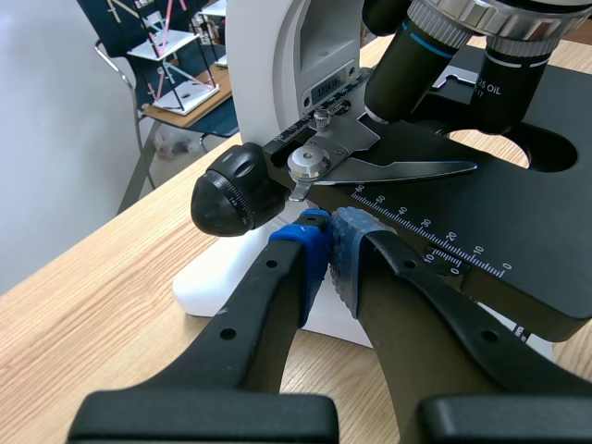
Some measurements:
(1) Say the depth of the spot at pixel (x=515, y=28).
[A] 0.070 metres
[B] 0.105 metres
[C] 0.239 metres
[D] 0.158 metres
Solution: B
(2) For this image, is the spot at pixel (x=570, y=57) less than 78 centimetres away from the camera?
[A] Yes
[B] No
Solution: A
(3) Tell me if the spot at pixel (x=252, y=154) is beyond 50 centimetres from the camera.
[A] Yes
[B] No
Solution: B
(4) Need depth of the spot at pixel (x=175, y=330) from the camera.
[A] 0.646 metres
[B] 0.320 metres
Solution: B
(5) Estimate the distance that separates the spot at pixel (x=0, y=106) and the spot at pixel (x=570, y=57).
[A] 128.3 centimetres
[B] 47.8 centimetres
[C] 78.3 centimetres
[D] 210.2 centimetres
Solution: A
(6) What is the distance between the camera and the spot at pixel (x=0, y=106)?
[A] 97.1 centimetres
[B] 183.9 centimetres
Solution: A
